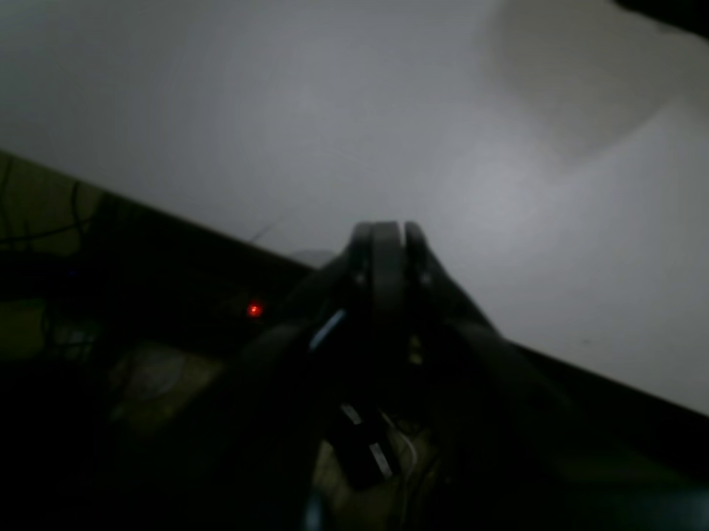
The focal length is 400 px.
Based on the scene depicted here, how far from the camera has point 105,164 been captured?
132mm

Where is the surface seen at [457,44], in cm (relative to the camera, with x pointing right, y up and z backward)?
(4.1, 8.8, -15.7)

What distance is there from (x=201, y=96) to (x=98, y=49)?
3.2cm

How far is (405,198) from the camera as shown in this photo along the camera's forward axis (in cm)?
15.3

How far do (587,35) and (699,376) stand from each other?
0.490 ft

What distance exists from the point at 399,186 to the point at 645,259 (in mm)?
106

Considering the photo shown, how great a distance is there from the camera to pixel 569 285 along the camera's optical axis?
15.4 cm

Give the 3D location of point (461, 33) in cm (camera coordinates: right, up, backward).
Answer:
(4.3, 9.3, -15.8)

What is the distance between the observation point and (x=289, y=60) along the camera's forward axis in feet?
0.492

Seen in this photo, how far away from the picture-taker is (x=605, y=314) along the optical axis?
0.508 ft

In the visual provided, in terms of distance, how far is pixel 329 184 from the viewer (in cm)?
14.9

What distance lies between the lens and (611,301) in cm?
15.5

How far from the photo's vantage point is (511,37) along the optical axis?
15.8 centimetres

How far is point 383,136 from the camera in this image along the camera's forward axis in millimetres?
154

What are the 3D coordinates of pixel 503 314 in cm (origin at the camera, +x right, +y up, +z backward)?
(5.8, -1.9, -15.2)

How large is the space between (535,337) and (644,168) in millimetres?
85

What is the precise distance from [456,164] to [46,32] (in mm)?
141

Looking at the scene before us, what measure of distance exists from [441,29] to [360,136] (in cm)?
5.5
